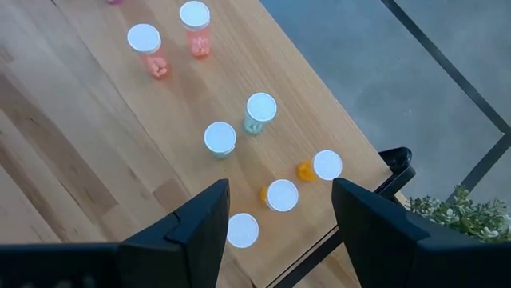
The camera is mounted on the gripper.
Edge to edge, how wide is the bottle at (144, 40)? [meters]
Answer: Approximately 0.022m.
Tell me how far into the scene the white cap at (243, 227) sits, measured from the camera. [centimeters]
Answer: It's about 20.4cm away.
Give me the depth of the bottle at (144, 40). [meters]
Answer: Depth: 0.219m.
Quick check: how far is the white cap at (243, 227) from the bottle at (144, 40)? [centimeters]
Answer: approx 17.7cm
